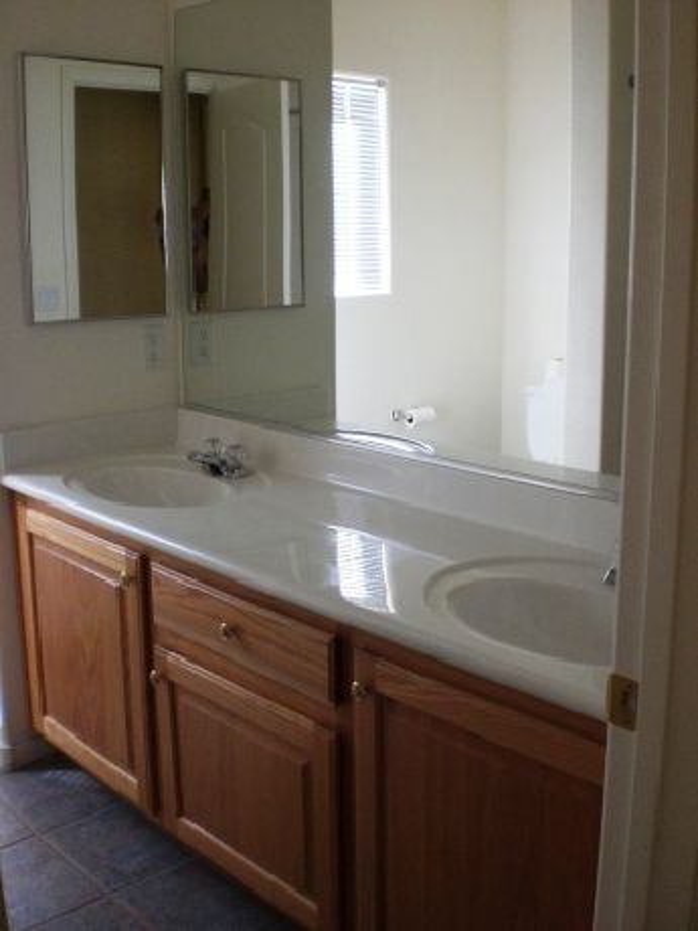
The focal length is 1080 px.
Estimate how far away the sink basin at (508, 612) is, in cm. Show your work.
Opposite edges: (424, 586), (614, 619)
True size ≈ 32.8 cm
Size in pixels = √((614 − 424)² + (619 − 586)²) = 193 px
Distance from the camera = focal length × true size / size in pixels = 1080 × 32.8 / 193 = 183.5 cm
